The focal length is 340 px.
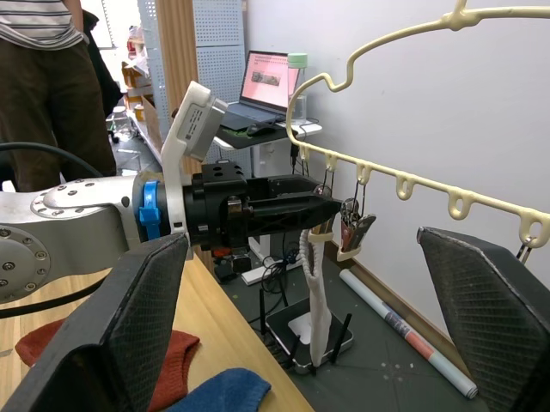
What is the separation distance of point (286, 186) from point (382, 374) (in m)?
1.096

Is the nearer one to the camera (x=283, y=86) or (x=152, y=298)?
(x=152, y=298)

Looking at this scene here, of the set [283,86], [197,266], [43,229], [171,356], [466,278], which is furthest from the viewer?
[283,86]

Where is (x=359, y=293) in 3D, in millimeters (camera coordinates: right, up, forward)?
(368, -355, 1433)

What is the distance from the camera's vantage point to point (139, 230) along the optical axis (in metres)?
0.213

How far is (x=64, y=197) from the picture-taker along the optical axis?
0.671 ft

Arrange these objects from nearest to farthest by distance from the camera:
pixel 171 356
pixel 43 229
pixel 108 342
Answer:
pixel 108 342 → pixel 43 229 → pixel 171 356

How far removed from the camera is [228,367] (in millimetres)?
352

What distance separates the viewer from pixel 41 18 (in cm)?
94.9

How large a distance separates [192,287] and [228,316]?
0.068m

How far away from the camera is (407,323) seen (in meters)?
1.268

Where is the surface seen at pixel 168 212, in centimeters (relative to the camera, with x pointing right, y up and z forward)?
(-6.6, -0.2, 21.2)

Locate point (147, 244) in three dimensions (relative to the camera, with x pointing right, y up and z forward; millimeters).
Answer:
(-33, -9, 88)

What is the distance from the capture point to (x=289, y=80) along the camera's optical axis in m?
1.246

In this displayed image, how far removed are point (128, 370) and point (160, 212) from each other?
0.155 metres

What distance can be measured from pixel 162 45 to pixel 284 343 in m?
0.974

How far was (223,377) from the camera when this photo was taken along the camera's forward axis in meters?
0.334

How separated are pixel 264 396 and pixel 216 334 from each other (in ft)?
0.309

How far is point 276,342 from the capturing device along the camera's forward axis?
1.148 metres

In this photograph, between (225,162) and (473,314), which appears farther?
(225,162)

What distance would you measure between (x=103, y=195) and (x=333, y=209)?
147 mm

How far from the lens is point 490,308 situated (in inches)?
2.83

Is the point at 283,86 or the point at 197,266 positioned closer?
the point at 197,266
